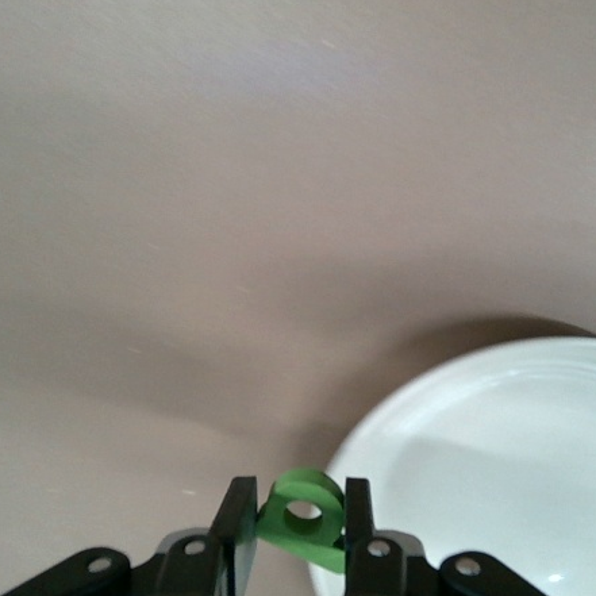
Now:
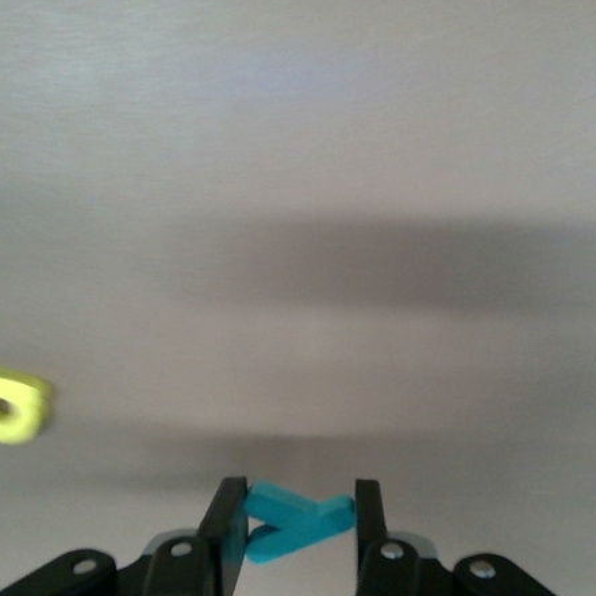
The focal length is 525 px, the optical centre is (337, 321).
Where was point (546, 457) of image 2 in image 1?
[129, 311]
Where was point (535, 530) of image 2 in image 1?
[119, 381]
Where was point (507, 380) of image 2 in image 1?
[94, 225]
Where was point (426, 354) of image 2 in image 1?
[23, 180]
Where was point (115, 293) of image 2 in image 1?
out of view
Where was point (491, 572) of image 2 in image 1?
on the gripper
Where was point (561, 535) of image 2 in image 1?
[142, 394]
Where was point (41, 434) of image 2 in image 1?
out of view
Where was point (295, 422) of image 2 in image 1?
out of view
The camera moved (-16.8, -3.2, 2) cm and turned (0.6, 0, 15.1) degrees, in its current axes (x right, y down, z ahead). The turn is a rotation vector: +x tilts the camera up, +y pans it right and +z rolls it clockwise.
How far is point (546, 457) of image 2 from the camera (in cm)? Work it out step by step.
Same point in image 1: (129, 311)
Lens distortion: small
With the camera's turn undone = (129, 311) rotated by (-0.6, 0, -15.1) degrees = (134, 371)
Disparity in x = 134 - 546 = -412 px
Pixels from centre = 134 - 337 = -203 px
Depth = (focal length × move right - pixels from centre × move ahead) / disparity = (525 × (-16.8) - (-203) × 2) / (-412) = (-8820 - (-406)) / (-412) = -8414 / (-412) = 20.4 cm
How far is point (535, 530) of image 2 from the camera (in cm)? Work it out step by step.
Same point in image 1: (119, 381)
Lens distortion: small
With the camera's turn undone = (119, 381) rotated by (-0.6, 0, -15.1) degrees = (143, 441)
Disparity in x = 143 - 535 = -392 px
Pixels from centre = 143 - 337 = -194 px
Depth = (focal length × move right - pixels from centre × move ahead) / disparity = (525 × (-16.8) - (-194) × 2) / (-392) = (-8820 - (-388)) / (-392) = -8432 / (-392) = 21.5 cm
